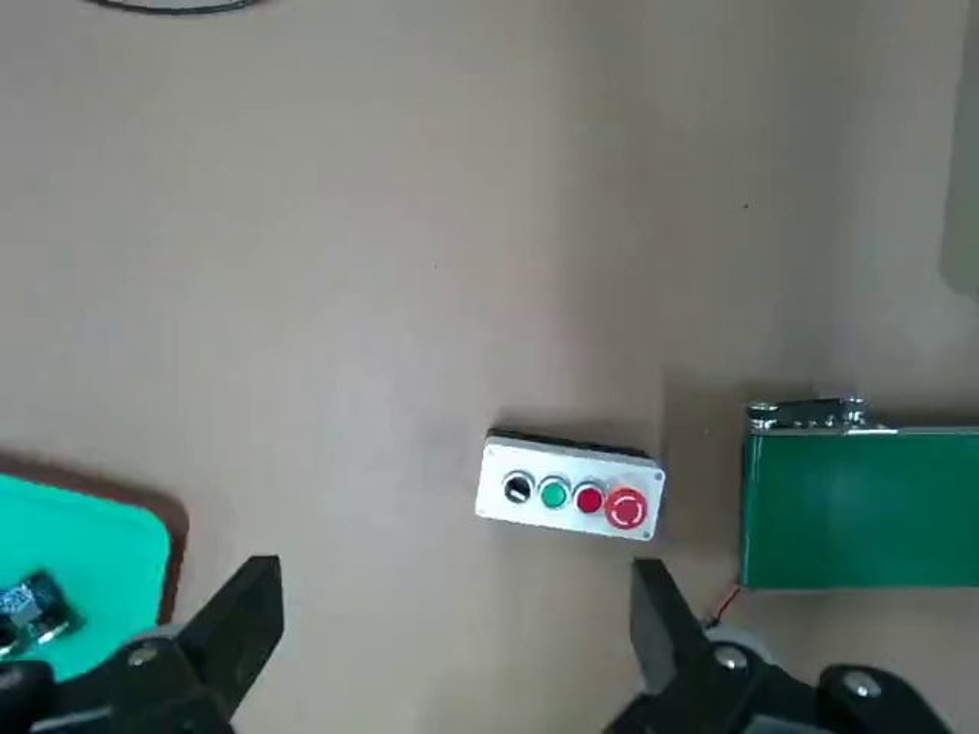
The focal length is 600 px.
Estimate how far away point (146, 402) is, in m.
0.61
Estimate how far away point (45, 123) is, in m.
0.58
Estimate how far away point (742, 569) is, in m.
0.57
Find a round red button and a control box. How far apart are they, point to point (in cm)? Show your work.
Round red button: at (627, 505), depth ~ 53.3 cm
Control box: at (548, 482), depth ~ 54.4 cm
Offset in the image plane ~ 7.3 cm
Depth offset = 54.4 - 53.3 = 1.1 cm
Total distance = sqrt(offset in the image plane**2 + depth offset**2) = sqrt(7.3**2 + 1.1**2) = 7.4 cm
